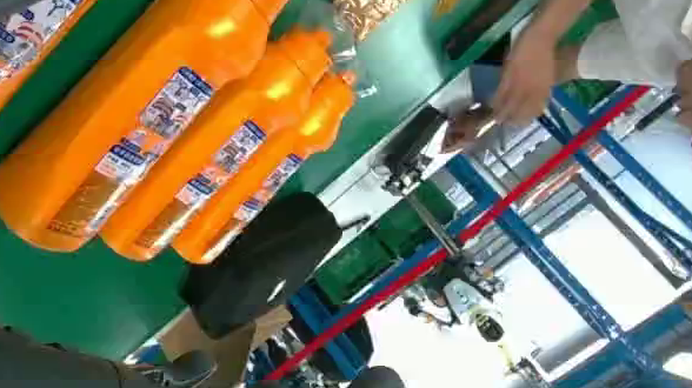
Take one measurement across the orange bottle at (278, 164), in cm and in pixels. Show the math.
Physical size: about 27.0 cm
Endpoints: (189, 260), (351, 86)
Apparent size = sqrt((351 - 189)^2 + (260 - 86)^2) = 238 px
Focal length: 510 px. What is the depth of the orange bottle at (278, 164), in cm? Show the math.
Depth = focal length * physical size / apparent size = 510 * 27.0 / 238 = 57.9 cm
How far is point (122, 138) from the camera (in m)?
0.362
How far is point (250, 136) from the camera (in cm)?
46.9
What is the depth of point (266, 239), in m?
0.763
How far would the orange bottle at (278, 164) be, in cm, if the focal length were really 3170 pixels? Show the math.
Depth = focal length * physical size / apparent size = 3170 * 27.0 / 238 = 359.6 cm
